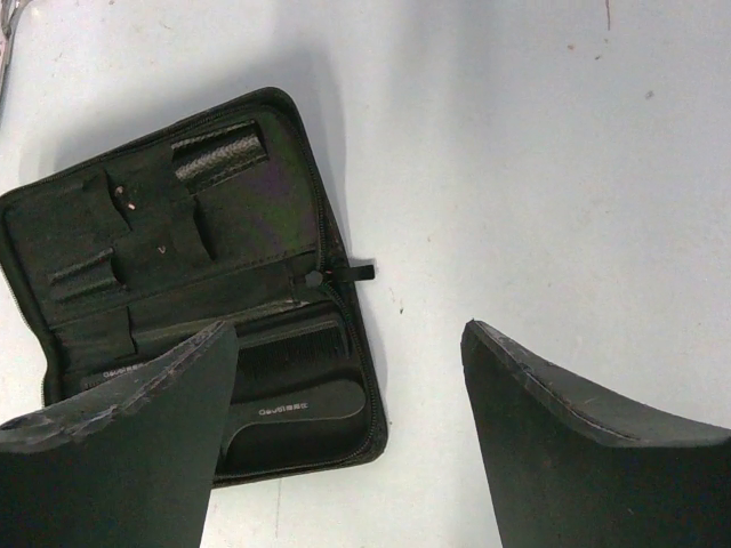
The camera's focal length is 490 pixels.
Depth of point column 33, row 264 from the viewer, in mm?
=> Roughly 313 mm.
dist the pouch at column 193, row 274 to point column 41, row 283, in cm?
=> Looks like 11.1 cm.
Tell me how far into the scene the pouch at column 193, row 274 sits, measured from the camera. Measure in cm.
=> Maybe 29.5 cm.
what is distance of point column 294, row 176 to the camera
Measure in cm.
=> Around 27.1 cm.
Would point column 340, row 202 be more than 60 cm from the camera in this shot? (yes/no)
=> No.
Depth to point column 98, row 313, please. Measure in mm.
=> Depth: 311 mm.
